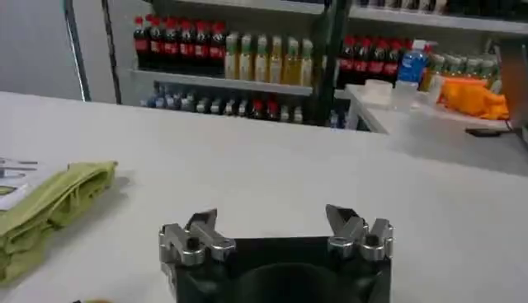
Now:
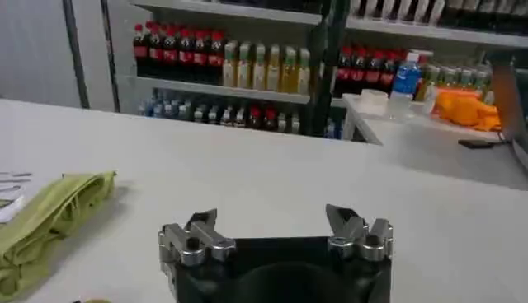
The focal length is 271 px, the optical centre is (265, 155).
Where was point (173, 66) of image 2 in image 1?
[174, 59]
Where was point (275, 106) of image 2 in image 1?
[278, 99]
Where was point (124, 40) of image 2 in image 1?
[124, 34]
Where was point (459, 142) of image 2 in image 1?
[465, 130]
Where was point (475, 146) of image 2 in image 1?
[483, 135]
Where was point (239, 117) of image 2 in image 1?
[241, 110]
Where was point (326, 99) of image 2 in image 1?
[329, 91]
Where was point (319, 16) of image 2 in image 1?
[322, 6]
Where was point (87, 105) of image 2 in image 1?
[89, 99]
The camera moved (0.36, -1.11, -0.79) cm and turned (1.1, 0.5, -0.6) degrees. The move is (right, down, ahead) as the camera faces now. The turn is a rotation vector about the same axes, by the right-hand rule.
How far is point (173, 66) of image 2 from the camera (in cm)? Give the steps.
Same point in image 1: (174, 59)
Lens distortion: small
Corrected for the turn = (174, 59) rotated by (-1.1, -0.5, 0.6) degrees = (173, 64)
Disparity in y = 64 − 66 = -2 px, too small to triangulate
Depth ≈ 130.0 cm
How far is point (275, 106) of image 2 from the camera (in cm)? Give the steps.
Same point in image 1: (278, 99)
Lens distortion: small
Corrected for the turn = (278, 99) rotated by (-1.1, -0.5, 0.6) degrees = (276, 105)
Disparity in x = 276 − 275 = 1 px, too small to triangulate
Depth ≈ 145.6 cm
